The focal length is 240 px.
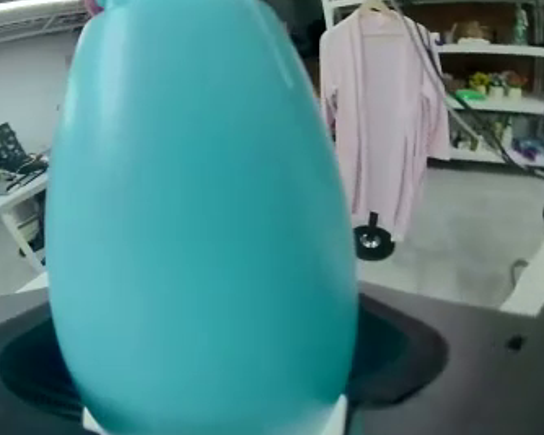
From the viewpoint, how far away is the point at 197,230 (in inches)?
1.99

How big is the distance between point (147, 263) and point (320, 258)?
4.2cm

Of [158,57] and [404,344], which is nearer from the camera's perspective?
[158,57]

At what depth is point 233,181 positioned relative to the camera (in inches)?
2.06

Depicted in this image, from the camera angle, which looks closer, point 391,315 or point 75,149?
point 75,149

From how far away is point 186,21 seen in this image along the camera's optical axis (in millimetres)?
44

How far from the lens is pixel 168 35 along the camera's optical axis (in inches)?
1.71

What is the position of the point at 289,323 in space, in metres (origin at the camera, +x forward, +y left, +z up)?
(0.062, -0.005, -0.026)

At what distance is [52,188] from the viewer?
0.049 meters

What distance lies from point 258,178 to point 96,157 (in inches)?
1.49

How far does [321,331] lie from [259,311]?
23 mm

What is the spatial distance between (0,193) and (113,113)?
195.8 centimetres

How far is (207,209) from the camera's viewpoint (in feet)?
0.167

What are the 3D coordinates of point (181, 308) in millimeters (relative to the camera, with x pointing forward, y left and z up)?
(52, 19, -21)

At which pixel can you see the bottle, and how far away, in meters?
(199, 233), 0.051 meters

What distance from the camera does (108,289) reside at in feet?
0.162

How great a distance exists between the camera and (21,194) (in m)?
1.031
